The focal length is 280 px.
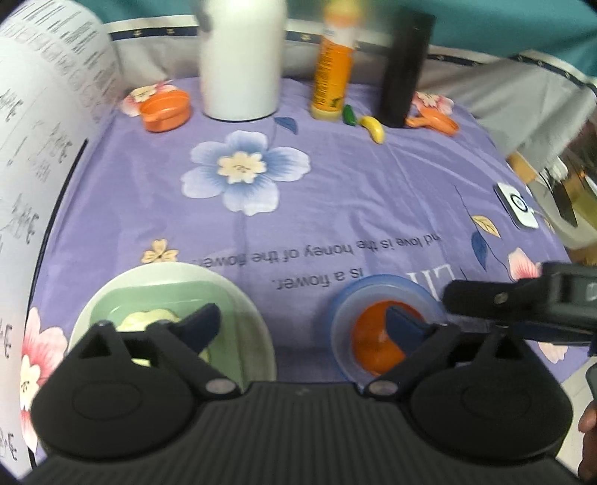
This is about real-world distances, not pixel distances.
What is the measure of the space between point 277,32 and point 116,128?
313mm

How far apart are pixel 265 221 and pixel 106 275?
7.35 inches

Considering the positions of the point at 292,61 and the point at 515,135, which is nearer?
the point at 292,61

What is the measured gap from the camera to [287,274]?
10.36 inches

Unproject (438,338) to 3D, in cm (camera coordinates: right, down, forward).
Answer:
(4.8, 3.5, 8.4)

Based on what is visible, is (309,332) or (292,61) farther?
(292,61)

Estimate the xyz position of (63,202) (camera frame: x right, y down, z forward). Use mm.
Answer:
(-338, -53, 284)

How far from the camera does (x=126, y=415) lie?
43mm

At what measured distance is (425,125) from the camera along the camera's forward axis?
468 millimetres

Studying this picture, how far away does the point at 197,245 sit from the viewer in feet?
0.895

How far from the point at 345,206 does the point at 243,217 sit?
0.120 m

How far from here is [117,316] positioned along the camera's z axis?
0.205 metres

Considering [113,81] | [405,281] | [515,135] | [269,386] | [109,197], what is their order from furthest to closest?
[515,135] > [113,81] > [109,197] > [405,281] > [269,386]

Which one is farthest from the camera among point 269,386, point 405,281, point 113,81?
point 113,81

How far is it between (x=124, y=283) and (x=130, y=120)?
0.345 meters

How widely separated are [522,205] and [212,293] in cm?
48.5

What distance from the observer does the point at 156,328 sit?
0.290 feet

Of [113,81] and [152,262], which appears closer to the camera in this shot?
[152,262]

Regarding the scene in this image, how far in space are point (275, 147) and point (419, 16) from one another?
325 mm

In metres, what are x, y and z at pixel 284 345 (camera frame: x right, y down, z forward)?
(-0.014, 0.089, 0.221)

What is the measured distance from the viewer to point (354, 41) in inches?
13.18

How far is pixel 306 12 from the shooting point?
0.378 m

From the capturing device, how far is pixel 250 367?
0.638ft
